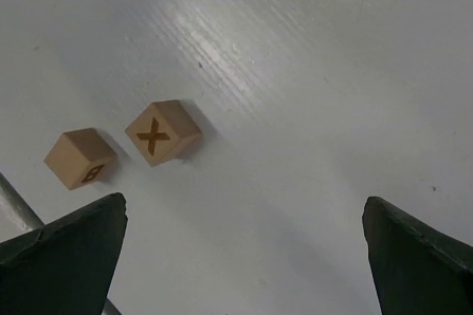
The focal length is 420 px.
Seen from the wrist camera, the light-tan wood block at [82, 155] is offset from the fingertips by 115 mm to the left.
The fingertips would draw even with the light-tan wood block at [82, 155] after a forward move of 97 mm.
